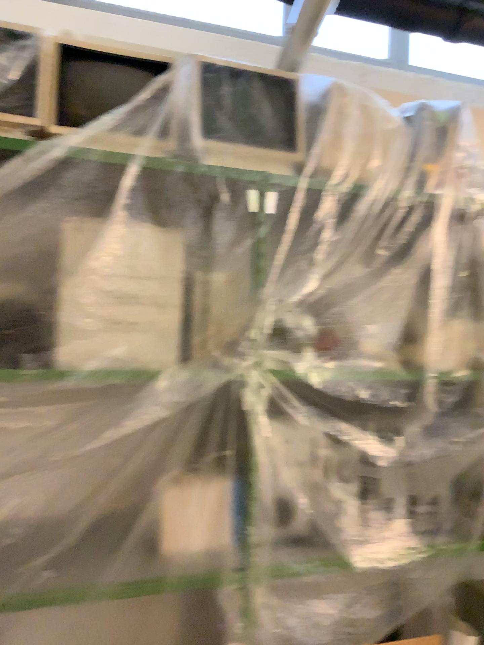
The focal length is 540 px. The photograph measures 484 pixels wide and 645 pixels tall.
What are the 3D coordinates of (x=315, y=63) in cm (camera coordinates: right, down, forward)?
(38, -129, 275)

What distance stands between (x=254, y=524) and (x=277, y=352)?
60 cm

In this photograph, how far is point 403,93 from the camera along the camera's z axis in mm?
2506

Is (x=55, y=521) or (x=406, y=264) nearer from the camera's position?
(x=55, y=521)

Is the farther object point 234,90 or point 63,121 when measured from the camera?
point 234,90

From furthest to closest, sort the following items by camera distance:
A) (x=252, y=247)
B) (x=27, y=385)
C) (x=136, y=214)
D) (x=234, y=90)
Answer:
1. (x=234, y=90)
2. (x=252, y=247)
3. (x=136, y=214)
4. (x=27, y=385)

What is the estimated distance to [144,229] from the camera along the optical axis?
5.43 ft

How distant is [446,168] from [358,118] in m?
0.38

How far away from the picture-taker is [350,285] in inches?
73.3

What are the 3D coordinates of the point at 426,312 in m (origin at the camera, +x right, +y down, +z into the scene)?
(0.69, -0.01, 2.00)

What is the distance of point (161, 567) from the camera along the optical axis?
1784 mm

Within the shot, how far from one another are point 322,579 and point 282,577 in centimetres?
14

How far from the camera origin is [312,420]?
71.1 inches

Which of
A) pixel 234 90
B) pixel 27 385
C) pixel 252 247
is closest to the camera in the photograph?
pixel 27 385

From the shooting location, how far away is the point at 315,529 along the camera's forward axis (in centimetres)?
199

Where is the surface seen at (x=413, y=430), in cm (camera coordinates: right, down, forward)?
(59, 39, 184)

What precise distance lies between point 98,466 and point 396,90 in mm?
2111

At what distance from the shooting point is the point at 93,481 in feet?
5.52

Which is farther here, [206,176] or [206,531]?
[206,531]

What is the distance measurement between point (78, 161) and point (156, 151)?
25 cm

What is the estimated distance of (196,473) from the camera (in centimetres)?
200

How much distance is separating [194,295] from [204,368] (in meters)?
0.24

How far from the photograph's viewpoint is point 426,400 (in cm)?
184
